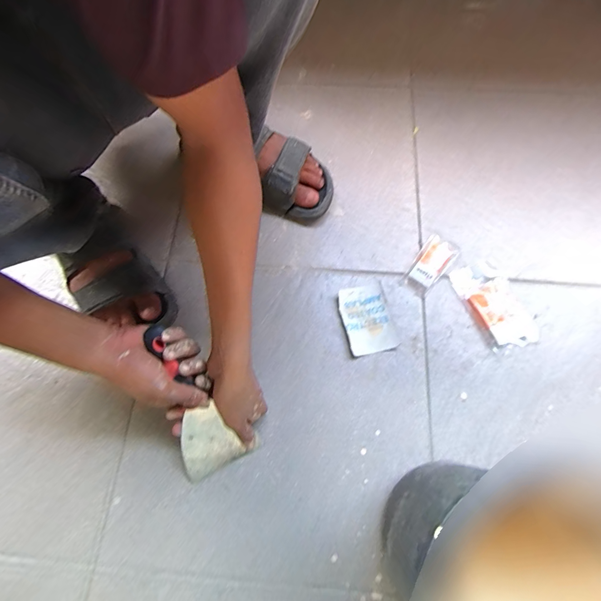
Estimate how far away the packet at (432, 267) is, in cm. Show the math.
Endpoints: (452, 243), (421, 292)
Real size: about 8.9 cm
Size in the image = sqrt((452 - 421)^2 + (292 - 243)^2) = 58 px
Focal length: about 320 px
Depth = focal length * real size / size in the image = 320 * 8.9 / 58 = 49.1 cm
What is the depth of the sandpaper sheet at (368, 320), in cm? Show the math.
Endpoints: (357, 286), (378, 353)
Real size: about 10.1 cm
Size in the image = sqrt((378 - 357)^2 + (353 - 286)^2) = 70 px
Depth = focal length * real size / size in the image = 320 * 10.1 / 70 = 46.2 cm
